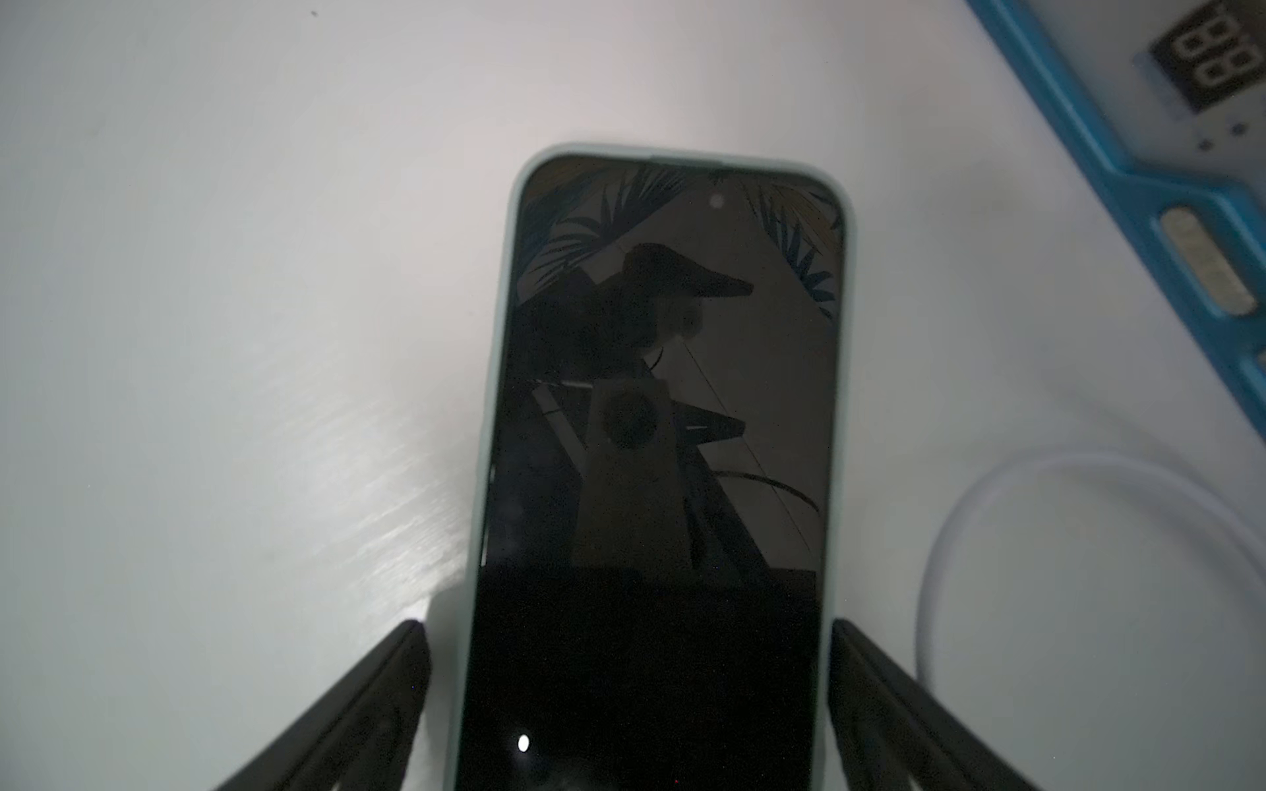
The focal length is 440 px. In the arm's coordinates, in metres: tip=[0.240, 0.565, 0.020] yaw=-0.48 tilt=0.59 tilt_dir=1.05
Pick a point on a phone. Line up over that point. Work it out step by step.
Phone: pixel (643, 649)
Spot straight below the gripper: (626, 643)
Offset right in the picture ≈ 0.004 m
Offset up in the picture ≈ 0.001 m
Picture right, in the arm's axes = (cos(yaw), sin(yaw)) = (cos(-0.48), sin(-0.48)) = (0.887, -0.462)
Picture up, in the arm's axes = (-sin(yaw), cos(yaw)) = (0.462, 0.887)
Move = offset right * picture right + offset up * picture up = 0.004 * (0.887, -0.462) + 0.001 * (0.462, 0.887) = (0.004, -0.001) m
New position = tip + move = (0.240, 0.565) + (0.004, -0.001) = (0.244, 0.564) m
Length of the move = sqrt(0.004^2 + (-0.001)^2) = 0.004 m
Lined up to begin with (within 0.02 m)? 0.004 < 0.02, so yes
